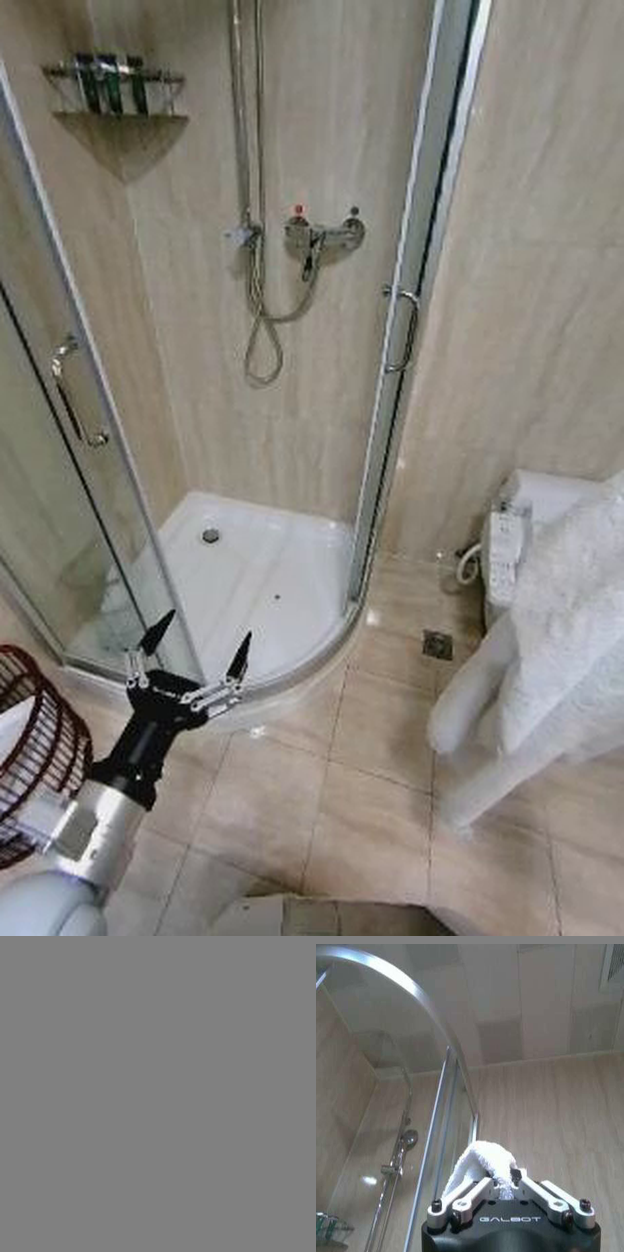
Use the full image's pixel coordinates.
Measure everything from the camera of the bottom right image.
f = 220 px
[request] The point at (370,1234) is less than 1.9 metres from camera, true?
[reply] Yes.
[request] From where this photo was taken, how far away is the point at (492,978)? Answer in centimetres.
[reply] About 129.7 centimetres from the camera.
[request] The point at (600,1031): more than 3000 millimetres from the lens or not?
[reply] No.
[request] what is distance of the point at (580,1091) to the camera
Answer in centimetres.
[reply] About 135.9 centimetres from the camera.
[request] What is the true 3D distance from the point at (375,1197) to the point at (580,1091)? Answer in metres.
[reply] roughly 1.345 metres
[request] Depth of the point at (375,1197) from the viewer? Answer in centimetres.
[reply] Looks like 135.0 centimetres.
